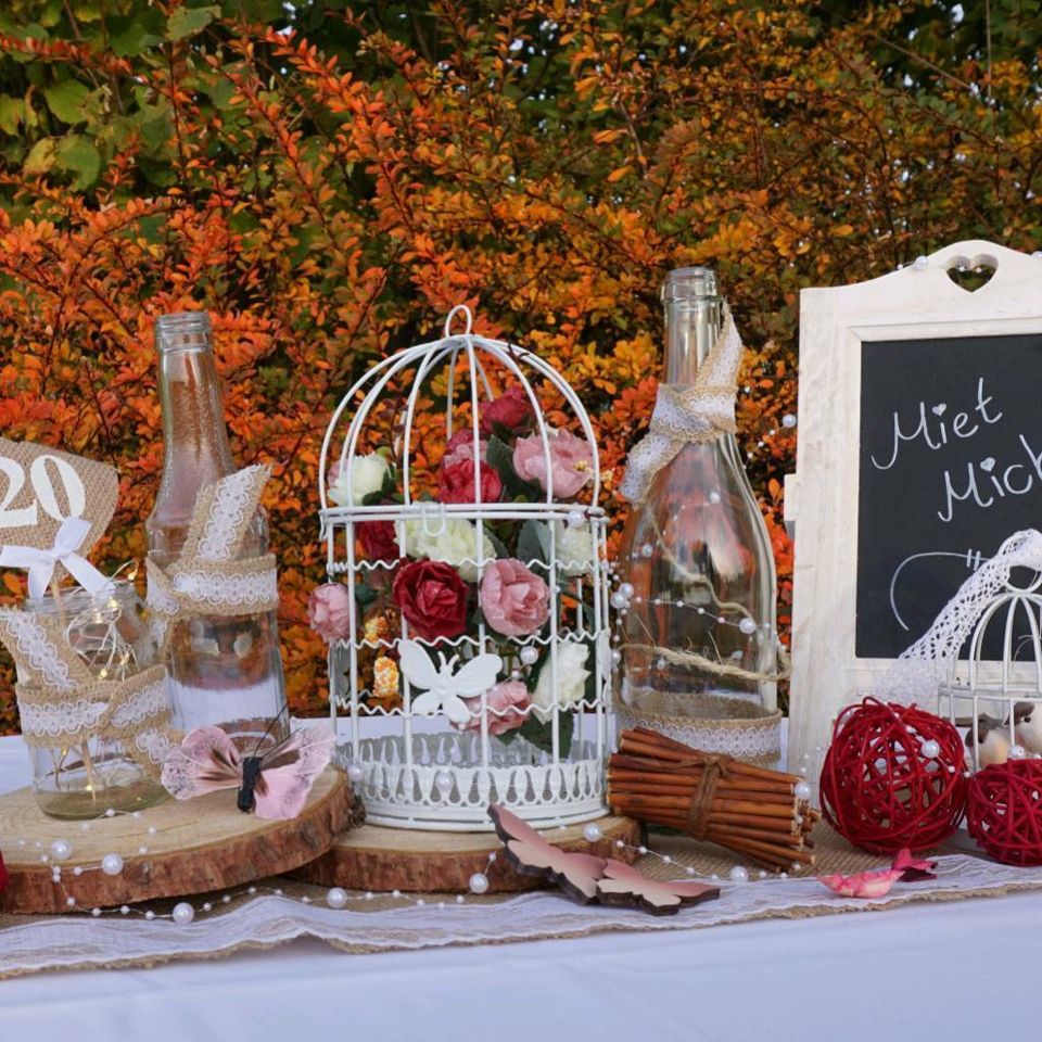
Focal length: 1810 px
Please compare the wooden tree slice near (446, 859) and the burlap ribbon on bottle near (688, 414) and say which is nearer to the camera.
the wooden tree slice
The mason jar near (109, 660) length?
roughly 12cm
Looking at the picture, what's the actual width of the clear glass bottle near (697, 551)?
roughly 9cm
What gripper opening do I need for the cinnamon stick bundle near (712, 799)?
roughly 5cm
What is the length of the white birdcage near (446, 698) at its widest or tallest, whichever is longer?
roughly 28cm
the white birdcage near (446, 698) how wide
roughly 14cm
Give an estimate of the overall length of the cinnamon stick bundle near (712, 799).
roughly 12cm
